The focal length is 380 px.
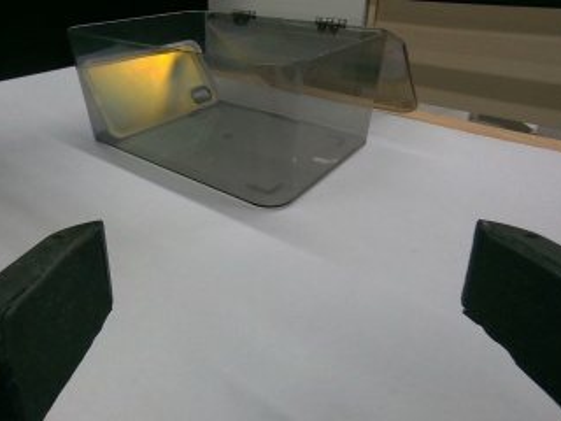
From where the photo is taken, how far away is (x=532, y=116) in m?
1.278

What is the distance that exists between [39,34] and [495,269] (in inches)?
61.22

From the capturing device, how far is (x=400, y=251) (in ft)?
0.777

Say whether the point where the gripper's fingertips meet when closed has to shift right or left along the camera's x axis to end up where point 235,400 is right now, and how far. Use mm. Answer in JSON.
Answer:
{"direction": "left", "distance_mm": 19}

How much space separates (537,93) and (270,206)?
130.9 cm

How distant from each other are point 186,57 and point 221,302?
157mm

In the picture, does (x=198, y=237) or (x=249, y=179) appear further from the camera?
(x=249, y=179)

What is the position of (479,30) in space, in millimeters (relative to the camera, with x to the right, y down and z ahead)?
(622, -565, 1237)

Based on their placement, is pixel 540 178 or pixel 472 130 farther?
pixel 472 130

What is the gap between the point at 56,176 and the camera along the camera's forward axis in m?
0.296

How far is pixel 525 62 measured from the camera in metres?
1.214

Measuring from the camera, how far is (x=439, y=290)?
0.211 m

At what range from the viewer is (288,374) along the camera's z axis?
164 millimetres

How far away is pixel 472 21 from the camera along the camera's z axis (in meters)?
1.238

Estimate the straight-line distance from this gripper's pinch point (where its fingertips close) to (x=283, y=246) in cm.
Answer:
12.4

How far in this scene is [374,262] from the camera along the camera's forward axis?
0.227m

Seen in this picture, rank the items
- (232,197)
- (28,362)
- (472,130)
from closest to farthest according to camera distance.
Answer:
(28,362)
(232,197)
(472,130)

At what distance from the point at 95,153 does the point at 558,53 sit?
1.335 m

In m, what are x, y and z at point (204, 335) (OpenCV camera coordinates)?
(-0.036, 0.059, 0.177)

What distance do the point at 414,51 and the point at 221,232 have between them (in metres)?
1.367

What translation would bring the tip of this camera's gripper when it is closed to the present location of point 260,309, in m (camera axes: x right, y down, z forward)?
(-0.011, 0.042, 0.080)

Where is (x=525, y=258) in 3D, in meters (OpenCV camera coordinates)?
(0.049, 0.010, 0.079)

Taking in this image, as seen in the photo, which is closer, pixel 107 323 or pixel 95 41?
pixel 107 323

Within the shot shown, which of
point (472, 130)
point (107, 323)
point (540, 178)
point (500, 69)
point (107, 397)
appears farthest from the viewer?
point (500, 69)

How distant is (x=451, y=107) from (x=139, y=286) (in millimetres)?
1440

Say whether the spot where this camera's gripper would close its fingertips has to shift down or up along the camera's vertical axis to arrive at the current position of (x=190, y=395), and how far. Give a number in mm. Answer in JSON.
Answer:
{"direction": "down", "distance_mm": 67}

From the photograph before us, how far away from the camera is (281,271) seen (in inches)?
8.56
